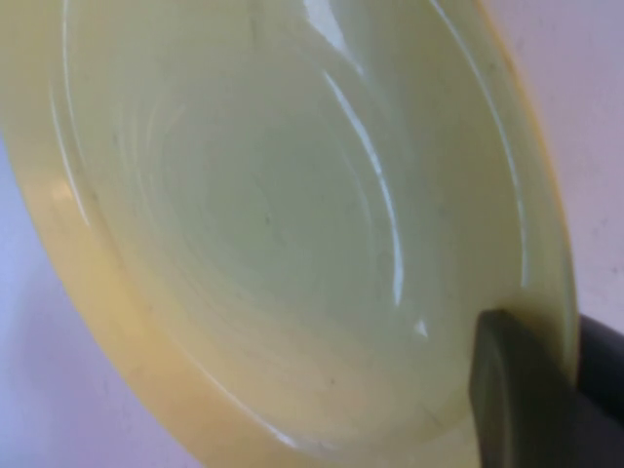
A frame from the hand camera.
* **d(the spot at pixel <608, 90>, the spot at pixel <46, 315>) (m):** 0.282
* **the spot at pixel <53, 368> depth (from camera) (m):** 0.321
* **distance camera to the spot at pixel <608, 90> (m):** 0.187
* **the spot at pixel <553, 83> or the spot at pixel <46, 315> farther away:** spot at pixel <46, 315>
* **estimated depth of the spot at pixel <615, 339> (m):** 0.099
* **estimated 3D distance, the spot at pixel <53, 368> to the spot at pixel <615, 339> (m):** 0.295
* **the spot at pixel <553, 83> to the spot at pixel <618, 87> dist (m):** 0.019
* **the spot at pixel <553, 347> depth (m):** 0.096
